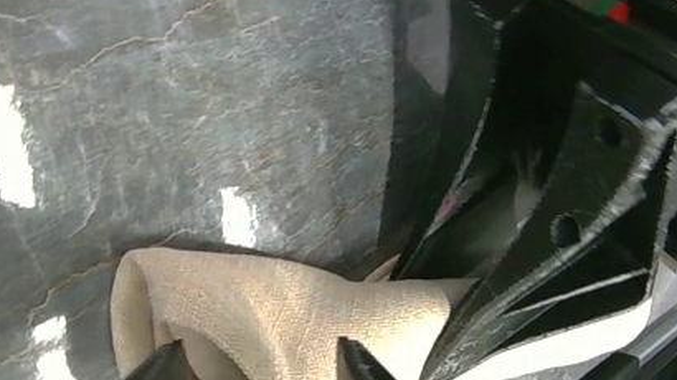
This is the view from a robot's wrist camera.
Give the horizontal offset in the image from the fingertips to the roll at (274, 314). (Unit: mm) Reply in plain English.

4 mm right, approximately.

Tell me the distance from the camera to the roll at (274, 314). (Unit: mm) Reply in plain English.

I'd say 173 mm.

